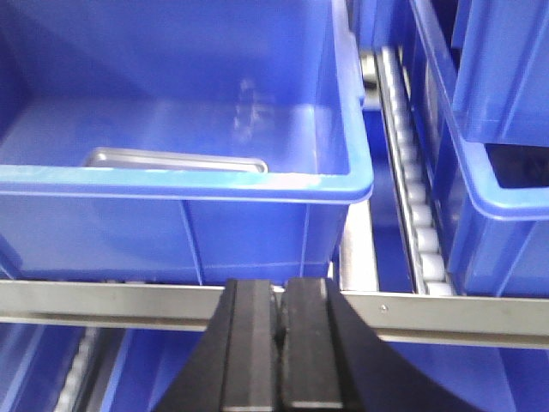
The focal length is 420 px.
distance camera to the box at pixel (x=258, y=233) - 15 in.
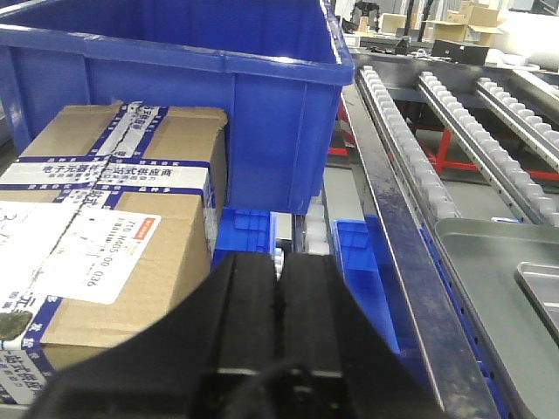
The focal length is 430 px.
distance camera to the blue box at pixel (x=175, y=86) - 15 in.
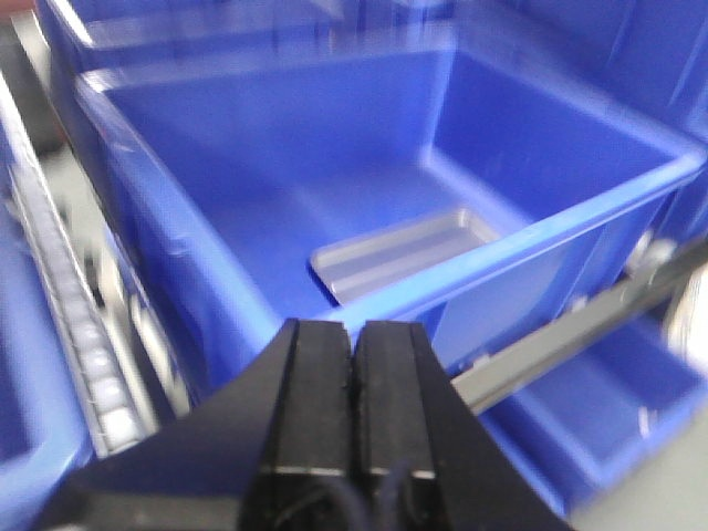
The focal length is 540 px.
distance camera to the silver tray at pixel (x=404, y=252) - 24 in.
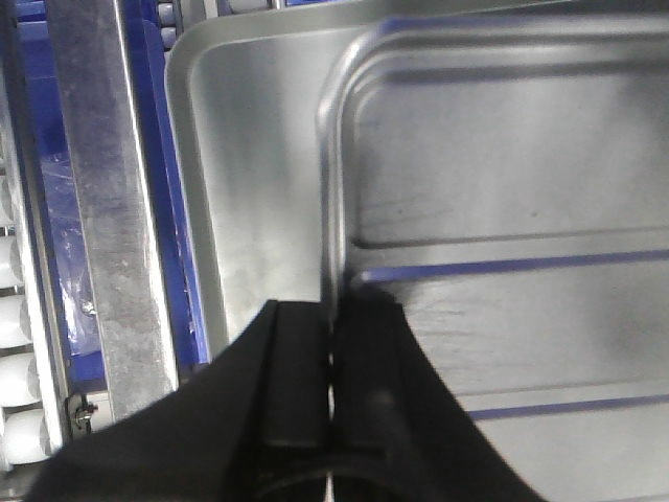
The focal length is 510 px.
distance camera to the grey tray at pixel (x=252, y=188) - 11 in.
